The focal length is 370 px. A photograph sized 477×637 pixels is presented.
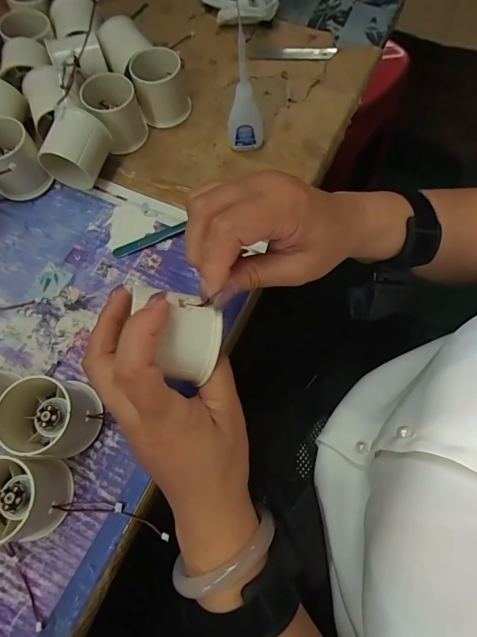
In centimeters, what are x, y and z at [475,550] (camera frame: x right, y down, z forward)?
(10.8, 10.6, 16.8)

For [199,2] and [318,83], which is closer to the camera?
[318,83]

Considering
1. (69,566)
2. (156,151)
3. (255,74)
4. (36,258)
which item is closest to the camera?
(69,566)

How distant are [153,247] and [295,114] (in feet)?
0.712

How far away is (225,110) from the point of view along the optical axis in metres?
0.409

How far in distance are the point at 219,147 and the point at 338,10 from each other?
0.269 m

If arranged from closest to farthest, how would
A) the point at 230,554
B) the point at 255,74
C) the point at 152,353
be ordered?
the point at 152,353, the point at 230,554, the point at 255,74

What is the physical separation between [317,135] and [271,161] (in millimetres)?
59

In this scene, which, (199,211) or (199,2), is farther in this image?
(199,2)

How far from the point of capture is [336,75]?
422 mm

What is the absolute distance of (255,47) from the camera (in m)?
0.439

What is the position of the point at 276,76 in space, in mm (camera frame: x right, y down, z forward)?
(44, -277, 422)

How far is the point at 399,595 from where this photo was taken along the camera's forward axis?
0.175 m

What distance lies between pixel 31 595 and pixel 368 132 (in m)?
1.523

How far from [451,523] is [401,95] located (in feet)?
4.617

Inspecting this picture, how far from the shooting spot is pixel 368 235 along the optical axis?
251mm

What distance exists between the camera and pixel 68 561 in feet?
0.840

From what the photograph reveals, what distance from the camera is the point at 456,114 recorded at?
1.244 meters

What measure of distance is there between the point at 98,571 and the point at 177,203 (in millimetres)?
308

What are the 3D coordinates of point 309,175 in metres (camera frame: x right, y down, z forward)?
(0.071, -0.144, 0.372)

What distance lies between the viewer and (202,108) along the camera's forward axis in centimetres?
41.1

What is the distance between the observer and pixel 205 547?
0.698ft
